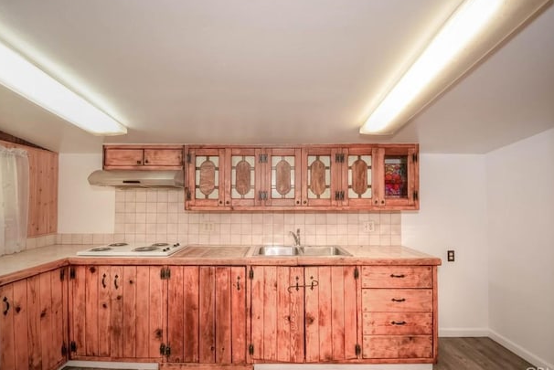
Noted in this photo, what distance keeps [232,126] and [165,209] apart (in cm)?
148

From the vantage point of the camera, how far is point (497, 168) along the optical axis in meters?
2.77

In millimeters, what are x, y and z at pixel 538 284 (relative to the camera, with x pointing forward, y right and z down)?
(2280, 2320, 885)

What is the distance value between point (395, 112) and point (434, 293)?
168 centimetres

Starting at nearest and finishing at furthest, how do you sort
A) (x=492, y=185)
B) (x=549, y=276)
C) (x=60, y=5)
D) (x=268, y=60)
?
(x=60, y=5), (x=268, y=60), (x=549, y=276), (x=492, y=185)

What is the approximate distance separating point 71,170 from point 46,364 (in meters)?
1.99

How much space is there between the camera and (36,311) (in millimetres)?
2109

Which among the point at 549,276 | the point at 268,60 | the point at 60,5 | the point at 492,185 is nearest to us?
the point at 60,5

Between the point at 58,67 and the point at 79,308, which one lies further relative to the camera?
the point at 79,308

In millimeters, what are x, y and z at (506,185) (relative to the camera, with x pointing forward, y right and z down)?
(2653, 2370, 9)

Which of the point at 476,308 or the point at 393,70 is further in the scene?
the point at 476,308

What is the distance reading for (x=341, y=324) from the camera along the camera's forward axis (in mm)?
2328

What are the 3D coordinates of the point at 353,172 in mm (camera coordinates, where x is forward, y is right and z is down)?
(2779, 814, -136)

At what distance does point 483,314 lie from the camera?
291 cm

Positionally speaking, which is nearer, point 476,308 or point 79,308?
point 79,308

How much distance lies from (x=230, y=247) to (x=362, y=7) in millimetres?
2534

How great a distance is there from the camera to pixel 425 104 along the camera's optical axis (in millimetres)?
1555

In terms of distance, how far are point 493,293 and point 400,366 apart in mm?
1438

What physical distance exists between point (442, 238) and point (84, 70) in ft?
11.7

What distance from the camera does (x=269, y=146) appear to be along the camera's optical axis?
9.14 feet

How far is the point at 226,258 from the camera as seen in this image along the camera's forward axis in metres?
2.43

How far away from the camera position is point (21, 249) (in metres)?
2.64

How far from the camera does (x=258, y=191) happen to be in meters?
2.78
